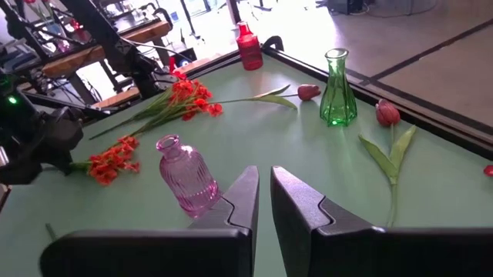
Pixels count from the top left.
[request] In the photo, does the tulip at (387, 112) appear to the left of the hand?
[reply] nope
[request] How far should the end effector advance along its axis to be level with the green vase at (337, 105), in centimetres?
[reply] about 32.5 centimetres
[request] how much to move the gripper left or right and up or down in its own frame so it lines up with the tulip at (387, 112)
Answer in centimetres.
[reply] right: 21.7 centimetres, down: 4.8 centimetres
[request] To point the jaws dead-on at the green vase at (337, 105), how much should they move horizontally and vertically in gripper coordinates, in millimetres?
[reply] right: 148 millimetres, down: 45 millimetres
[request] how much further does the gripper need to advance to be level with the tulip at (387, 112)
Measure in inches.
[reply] about 11.4 inches
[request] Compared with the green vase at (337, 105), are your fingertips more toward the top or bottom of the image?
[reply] bottom
